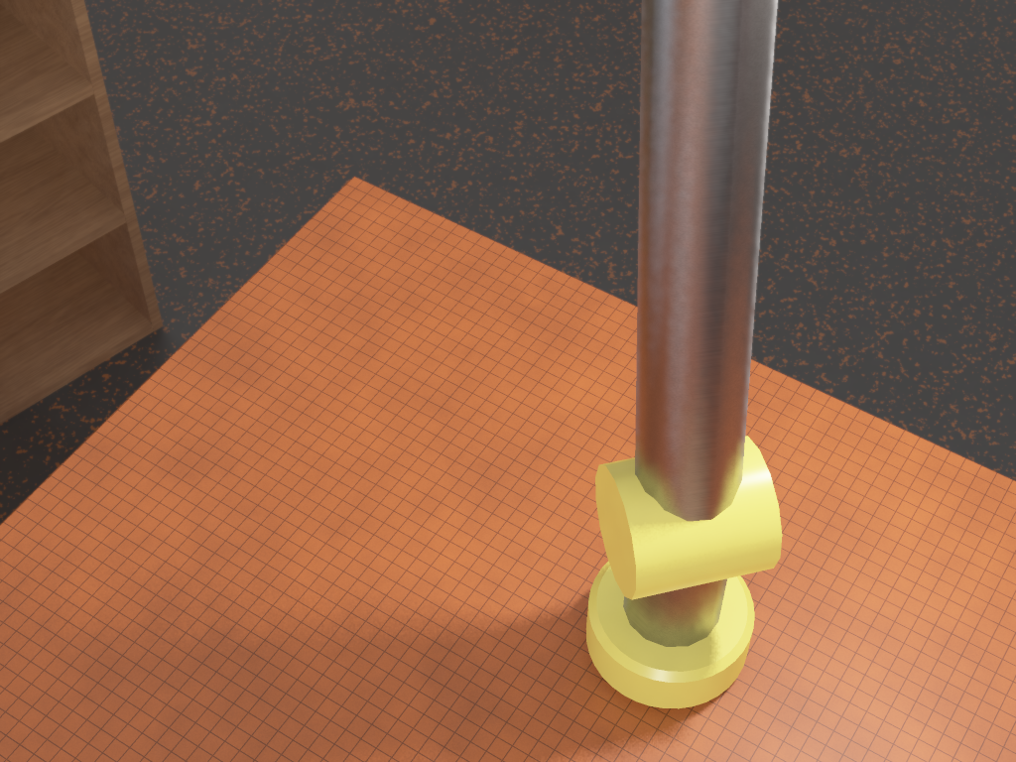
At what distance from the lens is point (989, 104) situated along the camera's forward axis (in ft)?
7.218

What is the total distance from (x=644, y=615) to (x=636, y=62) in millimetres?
1573

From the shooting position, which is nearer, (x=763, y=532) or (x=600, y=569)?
(x=763, y=532)

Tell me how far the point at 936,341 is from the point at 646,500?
4.223 feet

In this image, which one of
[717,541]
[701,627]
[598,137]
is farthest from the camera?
[598,137]

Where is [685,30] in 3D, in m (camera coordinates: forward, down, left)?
(0.567, -0.125, -0.063)

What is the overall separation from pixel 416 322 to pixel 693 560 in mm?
316

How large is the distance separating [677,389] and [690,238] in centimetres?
7.8

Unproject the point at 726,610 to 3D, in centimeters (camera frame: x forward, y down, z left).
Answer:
(81.5, 11.7, -11.2)

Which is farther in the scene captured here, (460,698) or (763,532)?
(460,698)

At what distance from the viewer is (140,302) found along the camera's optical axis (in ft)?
6.245

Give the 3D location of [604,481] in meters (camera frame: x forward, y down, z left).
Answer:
(0.751, 0.047, -0.046)

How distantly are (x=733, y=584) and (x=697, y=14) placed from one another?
355mm

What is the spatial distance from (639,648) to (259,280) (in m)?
0.362

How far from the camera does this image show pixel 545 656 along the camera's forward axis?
83.7 cm

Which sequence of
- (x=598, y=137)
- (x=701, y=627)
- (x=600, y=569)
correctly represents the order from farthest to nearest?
1. (x=598, y=137)
2. (x=600, y=569)
3. (x=701, y=627)

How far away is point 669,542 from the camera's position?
72.2 centimetres

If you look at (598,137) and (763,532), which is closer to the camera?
(763,532)

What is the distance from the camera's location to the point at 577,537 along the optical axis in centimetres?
88.5

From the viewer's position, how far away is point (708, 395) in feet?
2.216

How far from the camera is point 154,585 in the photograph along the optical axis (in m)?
0.863

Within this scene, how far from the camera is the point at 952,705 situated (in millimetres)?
820

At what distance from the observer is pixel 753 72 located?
58.2 cm
